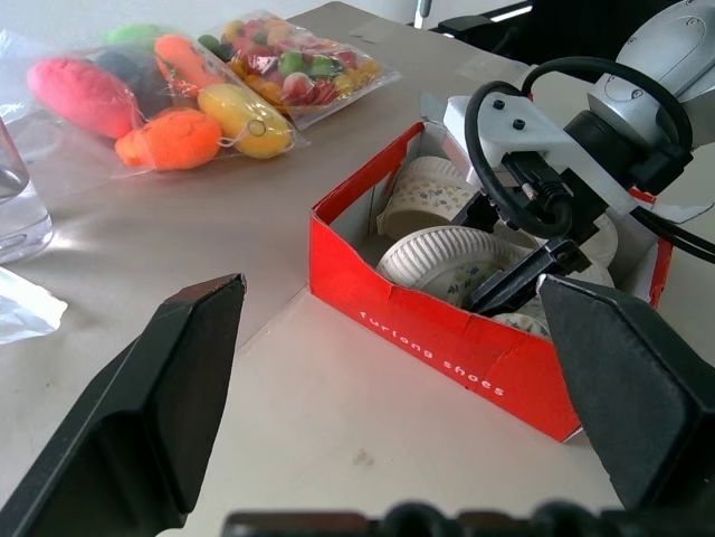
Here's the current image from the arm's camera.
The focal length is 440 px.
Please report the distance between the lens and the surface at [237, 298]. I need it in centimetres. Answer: 9.8 centimetres
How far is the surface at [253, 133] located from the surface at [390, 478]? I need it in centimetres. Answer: 28.4 centimetres
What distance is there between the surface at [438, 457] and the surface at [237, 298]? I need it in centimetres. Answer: 18.9 centimetres
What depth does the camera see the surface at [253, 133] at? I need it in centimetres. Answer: 37.0 centimetres
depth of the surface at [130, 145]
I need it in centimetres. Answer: 34.7 centimetres
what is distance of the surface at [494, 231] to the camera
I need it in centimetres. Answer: 28.7 centimetres
